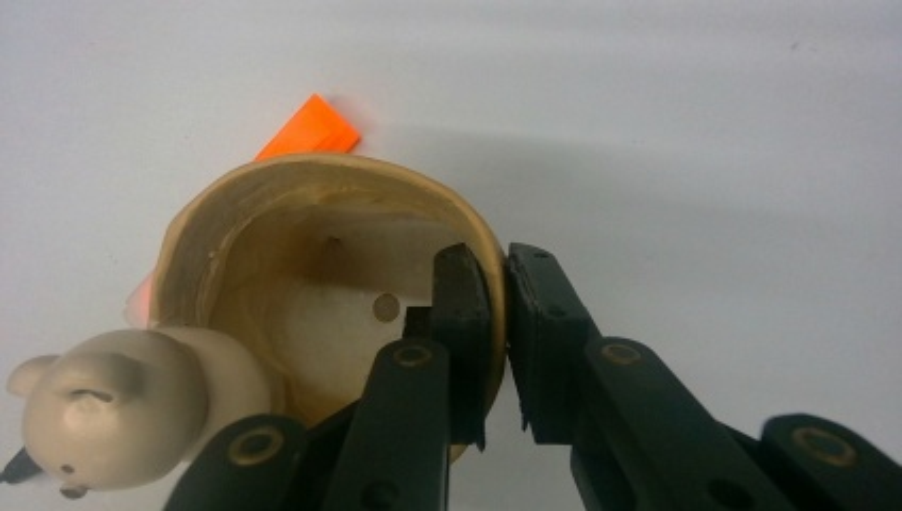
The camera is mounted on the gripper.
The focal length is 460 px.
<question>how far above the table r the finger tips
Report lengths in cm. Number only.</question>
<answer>5.5</answer>
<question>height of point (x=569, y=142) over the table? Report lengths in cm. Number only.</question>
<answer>0.0</answer>
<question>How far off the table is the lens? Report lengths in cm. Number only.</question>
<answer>16.6</answer>
